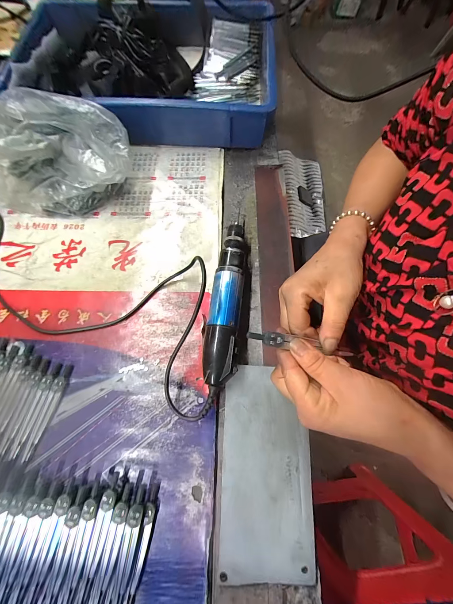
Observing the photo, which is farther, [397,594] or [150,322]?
[397,594]

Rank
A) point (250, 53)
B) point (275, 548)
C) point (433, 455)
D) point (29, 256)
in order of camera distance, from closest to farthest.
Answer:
point (433, 455) → point (275, 548) → point (29, 256) → point (250, 53)

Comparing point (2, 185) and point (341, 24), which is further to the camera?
point (341, 24)

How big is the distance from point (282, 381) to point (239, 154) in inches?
15.04

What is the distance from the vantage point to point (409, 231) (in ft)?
0.699

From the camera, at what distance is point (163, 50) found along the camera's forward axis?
16.59 inches

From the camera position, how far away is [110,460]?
279mm

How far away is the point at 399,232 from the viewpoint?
22.1 centimetres

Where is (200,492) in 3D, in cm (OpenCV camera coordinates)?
(-2.8, 20.3, 26.6)

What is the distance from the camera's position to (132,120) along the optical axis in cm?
38.6

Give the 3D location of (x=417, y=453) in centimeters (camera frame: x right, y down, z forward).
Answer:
(14.2, 11.3, 18.6)

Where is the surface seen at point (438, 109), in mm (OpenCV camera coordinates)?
(188, -171, 221)

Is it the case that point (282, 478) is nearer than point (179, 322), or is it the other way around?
point (282, 478)

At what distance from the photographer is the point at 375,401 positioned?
190mm

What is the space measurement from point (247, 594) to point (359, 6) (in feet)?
9.291

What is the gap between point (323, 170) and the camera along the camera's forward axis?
1.196m

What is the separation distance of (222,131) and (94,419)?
0.449m

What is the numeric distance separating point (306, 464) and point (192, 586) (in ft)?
0.515

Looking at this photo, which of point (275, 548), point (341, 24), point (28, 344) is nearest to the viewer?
point (275, 548)

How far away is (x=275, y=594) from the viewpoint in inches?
9.36

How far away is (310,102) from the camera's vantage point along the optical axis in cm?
126.0

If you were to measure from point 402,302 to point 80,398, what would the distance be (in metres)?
0.359

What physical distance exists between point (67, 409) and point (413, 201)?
16.49 inches
